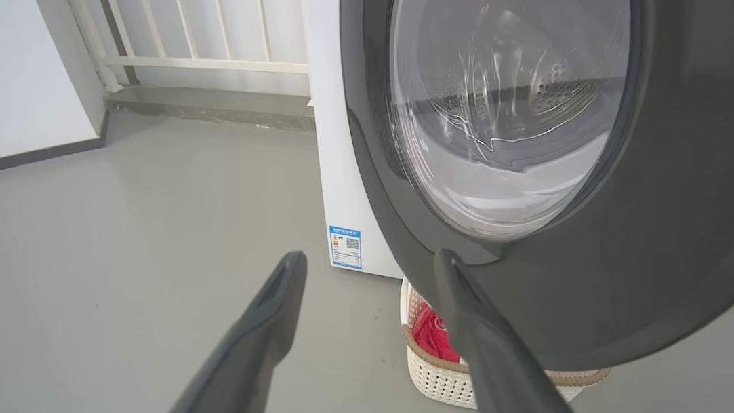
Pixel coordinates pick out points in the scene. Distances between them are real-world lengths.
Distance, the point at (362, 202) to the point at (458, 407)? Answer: 37.8 centimeters.
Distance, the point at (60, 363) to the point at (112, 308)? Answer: 11.7 centimeters.
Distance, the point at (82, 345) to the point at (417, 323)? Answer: 57.8 centimeters.
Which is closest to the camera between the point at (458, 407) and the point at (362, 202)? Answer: The point at (458, 407).
